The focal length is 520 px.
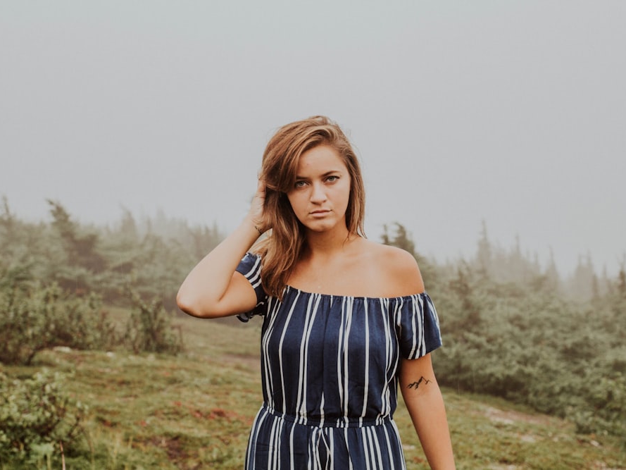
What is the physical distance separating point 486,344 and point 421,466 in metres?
5.65

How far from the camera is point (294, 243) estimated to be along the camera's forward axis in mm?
1665

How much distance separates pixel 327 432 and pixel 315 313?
1.10ft

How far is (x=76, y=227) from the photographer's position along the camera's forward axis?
1687cm

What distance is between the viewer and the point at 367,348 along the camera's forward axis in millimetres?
1500

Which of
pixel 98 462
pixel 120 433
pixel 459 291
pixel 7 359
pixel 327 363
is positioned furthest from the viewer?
pixel 459 291

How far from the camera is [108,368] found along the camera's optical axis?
830cm

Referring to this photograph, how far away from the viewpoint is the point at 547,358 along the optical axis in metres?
9.70

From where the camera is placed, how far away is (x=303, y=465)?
1507 millimetres

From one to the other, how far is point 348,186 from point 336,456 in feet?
2.60

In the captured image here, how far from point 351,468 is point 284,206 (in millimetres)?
804

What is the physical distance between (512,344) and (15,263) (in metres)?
11.4

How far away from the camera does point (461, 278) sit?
11502mm

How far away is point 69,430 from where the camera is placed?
4070mm

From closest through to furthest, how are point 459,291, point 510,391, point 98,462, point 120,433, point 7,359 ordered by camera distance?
1. point 98,462
2. point 120,433
3. point 7,359
4. point 510,391
5. point 459,291

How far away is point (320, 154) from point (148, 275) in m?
15.9

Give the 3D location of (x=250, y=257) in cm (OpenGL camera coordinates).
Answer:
(-21, -7, -172)

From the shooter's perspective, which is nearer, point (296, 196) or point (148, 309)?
point (296, 196)

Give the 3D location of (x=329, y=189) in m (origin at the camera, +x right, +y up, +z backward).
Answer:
(0.05, 0.14, -1.57)

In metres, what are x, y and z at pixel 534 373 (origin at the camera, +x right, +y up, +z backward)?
(3.92, -2.45, -9.37)

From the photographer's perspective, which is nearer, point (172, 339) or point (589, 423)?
point (589, 423)

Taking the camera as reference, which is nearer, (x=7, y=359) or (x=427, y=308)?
(x=427, y=308)

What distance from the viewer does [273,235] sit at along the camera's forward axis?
1687 millimetres
